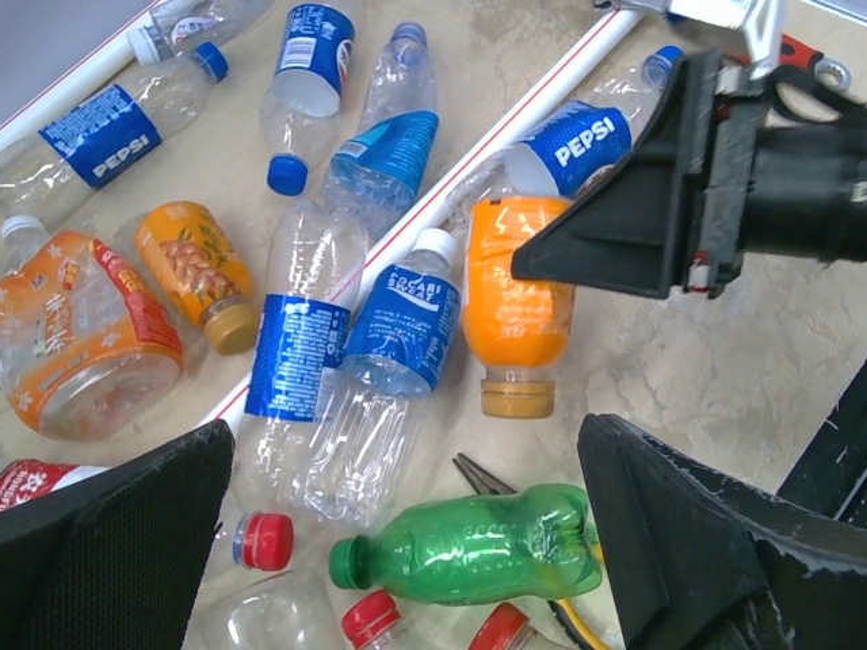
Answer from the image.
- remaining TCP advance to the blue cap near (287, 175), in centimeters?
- 31.3 centimeters.
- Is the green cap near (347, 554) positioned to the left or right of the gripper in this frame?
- Left.
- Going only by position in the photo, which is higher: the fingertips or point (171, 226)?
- Point (171, 226).
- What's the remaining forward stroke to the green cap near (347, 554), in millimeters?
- 55 millimeters.
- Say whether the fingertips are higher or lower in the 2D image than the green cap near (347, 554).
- Higher.
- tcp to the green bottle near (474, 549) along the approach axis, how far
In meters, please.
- 0.044 meters.
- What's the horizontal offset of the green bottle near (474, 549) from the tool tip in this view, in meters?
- 0.024 meters to the right.
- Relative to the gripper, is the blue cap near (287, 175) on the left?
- Yep.
